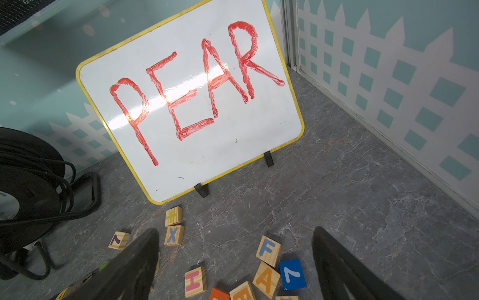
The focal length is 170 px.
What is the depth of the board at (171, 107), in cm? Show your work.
Real size ≈ 35.0 cm
Edges: (111, 136), (281, 55)
Apparent size = √((281 - 111)² + (136 - 55)²) = 188 px
Depth = focal length × real size / apparent size = 170 × 35.0 / 188 = 31.6 cm
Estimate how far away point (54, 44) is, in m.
0.399
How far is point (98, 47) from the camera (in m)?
0.425
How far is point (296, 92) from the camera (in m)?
0.463
